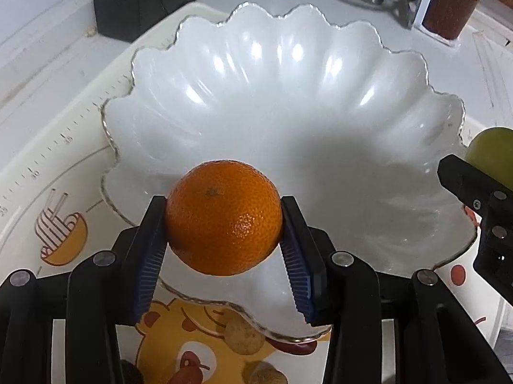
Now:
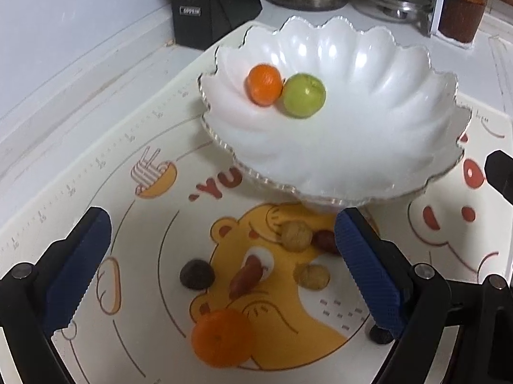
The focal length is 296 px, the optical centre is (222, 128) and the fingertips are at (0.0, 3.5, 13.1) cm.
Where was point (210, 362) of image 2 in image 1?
out of view
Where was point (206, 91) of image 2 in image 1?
[112, 123]
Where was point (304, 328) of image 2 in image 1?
out of view
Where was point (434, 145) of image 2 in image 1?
[429, 189]
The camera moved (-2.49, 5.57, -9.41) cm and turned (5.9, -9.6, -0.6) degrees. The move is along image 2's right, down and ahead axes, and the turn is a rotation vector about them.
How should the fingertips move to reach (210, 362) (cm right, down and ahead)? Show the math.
Match in image 1: out of view, so can't triangulate
Depth ~ 15.3 cm
Right of the camera ~ -0.8 cm
Down from the camera ~ 15.7 cm
Offset = (right, down, depth) - fingertips = (-0.8, 15.7, 15.3) - (0.0, 3.5, 13.1) = (-0.8, 12.2, 2.2) cm
Between the fingers? no
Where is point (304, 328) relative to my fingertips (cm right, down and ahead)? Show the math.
Match in image 1: out of view, so can't triangulate
Depth ~ 18.2 cm
Right of the camera ~ 6.3 cm
Down from the camera ~ 15.3 cm
Offset = (right, down, depth) - fingertips = (6.3, 15.3, 18.2) - (0.0, 3.5, 13.1) = (6.3, 11.8, 5.1) cm
Between the fingers? no
